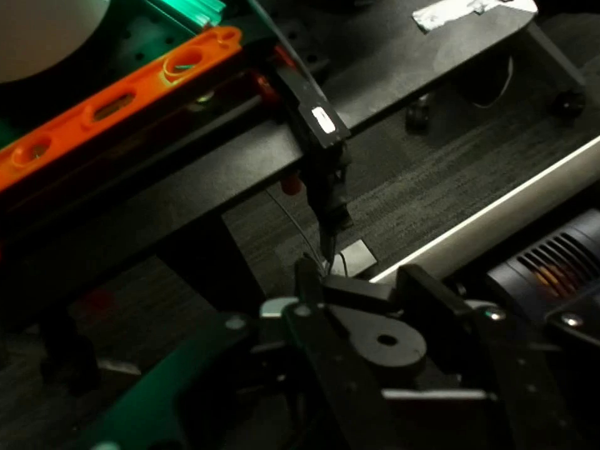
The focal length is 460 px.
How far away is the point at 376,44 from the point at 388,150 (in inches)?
36.87

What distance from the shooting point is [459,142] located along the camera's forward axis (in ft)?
4.074

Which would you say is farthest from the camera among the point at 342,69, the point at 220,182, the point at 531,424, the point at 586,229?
the point at 342,69

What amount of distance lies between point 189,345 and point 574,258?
21.1 cm

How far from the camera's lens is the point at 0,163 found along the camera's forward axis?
282 millimetres

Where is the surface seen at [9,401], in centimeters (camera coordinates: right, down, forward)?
(-69.8, 42.5, 106.8)

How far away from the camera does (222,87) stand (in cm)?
30.8

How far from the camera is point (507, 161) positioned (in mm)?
1212

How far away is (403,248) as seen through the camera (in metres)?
1.146

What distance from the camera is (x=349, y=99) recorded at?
31.8 cm

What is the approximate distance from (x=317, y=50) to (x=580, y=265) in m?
0.212

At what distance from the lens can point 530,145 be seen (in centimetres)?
122.1

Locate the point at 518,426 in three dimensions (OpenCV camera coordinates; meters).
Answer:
(0.036, 0.034, 0.078)

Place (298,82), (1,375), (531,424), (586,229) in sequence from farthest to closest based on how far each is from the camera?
(1,375) → (298,82) → (586,229) → (531,424)

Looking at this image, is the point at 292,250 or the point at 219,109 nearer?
the point at 219,109

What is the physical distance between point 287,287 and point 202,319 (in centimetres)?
22.1

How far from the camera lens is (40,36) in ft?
0.944

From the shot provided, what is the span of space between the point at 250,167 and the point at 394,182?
0.956 m

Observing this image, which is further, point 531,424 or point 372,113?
point 372,113

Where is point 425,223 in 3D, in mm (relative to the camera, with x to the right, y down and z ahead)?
(314, -4, 1166)

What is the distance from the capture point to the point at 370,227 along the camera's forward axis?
1.175 m

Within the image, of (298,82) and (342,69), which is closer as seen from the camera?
(298,82)

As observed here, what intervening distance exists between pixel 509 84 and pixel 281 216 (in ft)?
2.375
